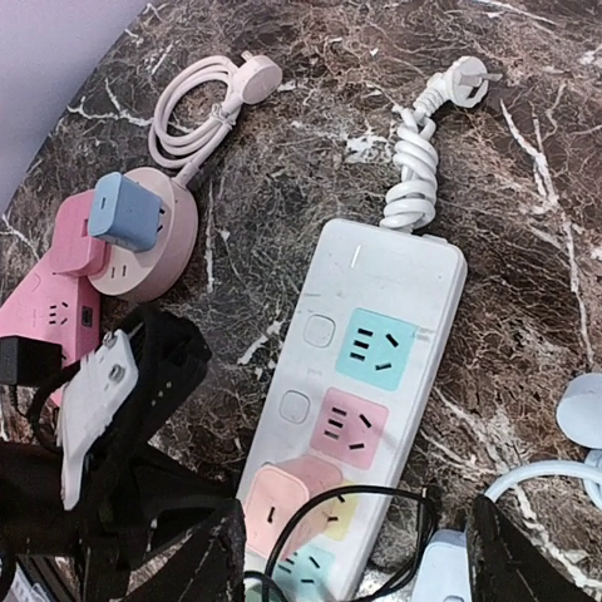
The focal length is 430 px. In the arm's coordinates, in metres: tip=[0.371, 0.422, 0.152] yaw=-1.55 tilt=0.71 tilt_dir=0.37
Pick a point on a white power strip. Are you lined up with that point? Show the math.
White power strip: pixel (381, 291)
Where the gripper would land if it went straight down: (428, 450)
Error right in the image ≈ -0.017 m
Error up in the image ≈ 0.082 m
Image right, in the arm's axes = (cos(yaw), sin(yaw)) = (cos(-1.55), sin(-1.55)) = (0.021, -1.000)
Image up, in the arm's axes = (-sin(yaw), cos(yaw)) = (1.000, 0.021)
Move = error right × image right + error up × image up = -0.017 × (0.021, -1.000) + 0.082 × (1.000, 0.021) = (0.082, 0.019) m
Target = tip + move = (0.371, 0.422) + (0.082, 0.019) = (0.453, 0.441) m
Length of the move = √(0.082² + 0.019²) = 0.084 m
Lined up (within 0.02 m)? 0.084 ≥ 0.02, so no
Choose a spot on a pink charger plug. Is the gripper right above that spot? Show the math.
Pink charger plug: pixel (284, 485)
Where the gripper would land if it went straight down: (428, 450)
Error right in the image ≈ -0.057 m
Error up in the image ≈ -0.011 m
Image right, in the arm's axes = (cos(yaw), sin(yaw)) = (cos(-1.55), sin(-1.55)) = (0.021, -1.000)
Image up, in the arm's axes = (-sin(yaw), cos(yaw)) = (1.000, 0.021)
Move = error right × image right + error up × image up = -0.057 × (0.021, -1.000) + (-0.011) × (1.000, 0.021) = (-0.012, 0.057) m
Target = tip + move = (0.371, 0.422) + (-0.012, 0.057) = (0.359, 0.479) m
Length of the move = √((-0.012)² + 0.057²) = 0.058 m
Lined up (within 0.02 m)? 0.058 ≥ 0.02, so no
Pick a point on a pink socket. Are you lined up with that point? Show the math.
Pink socket: pixel (53, 307)
Where the gripper would land if it went straight down: (428, 450)
Error right in the image ≈ -0.286 m
Error up in the image ≈ 0.090 m
Image right, in the arm's axes = (cos(yaw), sin(yaw)) = (cos(-1.55), sin(-1.55)) = (0.021, -1.000)
Image up, in the arm's axes = (-sin(yaw), cos(yaw)) = (1.000, 0.021)
Move = error right × image right + error up × image up = -0.286 × (0.021, -1.000) + 0.090 × (1.000, 0.021) = (0.084, 0.288) m
Target = tip + move = (0.371, 0.422) + (0.084, 0.288) = (0.455, 0.710) m
Length of the move = √(0.084² + 0.288²) = 0.300 m
Lined up (within 0.02 m)? 0.300 ≥ 0.02, so no
